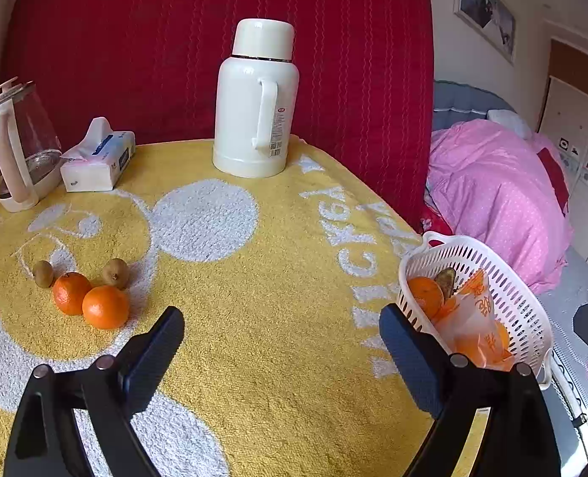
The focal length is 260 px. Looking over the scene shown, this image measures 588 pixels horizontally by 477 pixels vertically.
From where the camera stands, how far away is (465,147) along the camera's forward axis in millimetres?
1075

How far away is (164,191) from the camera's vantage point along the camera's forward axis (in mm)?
320

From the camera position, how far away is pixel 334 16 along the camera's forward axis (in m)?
0.650

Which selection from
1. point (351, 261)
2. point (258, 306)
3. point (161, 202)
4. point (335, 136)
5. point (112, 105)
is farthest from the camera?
point (335, 136)

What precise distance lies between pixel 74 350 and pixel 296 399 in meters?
0.182

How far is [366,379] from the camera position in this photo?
178mm

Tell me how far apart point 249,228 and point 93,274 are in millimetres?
180

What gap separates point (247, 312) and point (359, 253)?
146 mm

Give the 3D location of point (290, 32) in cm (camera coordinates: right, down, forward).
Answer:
(-0.1, -29.1, 28.1)

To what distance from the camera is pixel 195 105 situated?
64.8 cm

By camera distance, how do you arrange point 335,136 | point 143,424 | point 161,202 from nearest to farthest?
point 143,424, point 161,202, point 335,136

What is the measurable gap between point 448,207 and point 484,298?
110.1cm

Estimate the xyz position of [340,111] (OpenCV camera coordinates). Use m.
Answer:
(0.166, -0.439, 0.810)

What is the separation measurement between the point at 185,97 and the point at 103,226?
563mm

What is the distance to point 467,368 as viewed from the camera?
64mm

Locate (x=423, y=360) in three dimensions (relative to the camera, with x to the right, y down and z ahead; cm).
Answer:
(4.3, 4.1, 7.2)

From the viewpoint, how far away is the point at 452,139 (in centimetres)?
113.0

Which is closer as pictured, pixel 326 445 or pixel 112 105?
pixel 326 445

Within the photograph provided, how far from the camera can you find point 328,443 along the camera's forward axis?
136 mm

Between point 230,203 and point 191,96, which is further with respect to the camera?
point 191,96

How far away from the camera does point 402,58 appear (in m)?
0.791

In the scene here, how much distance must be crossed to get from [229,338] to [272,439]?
86 mm

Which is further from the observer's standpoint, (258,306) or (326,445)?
(258,306)
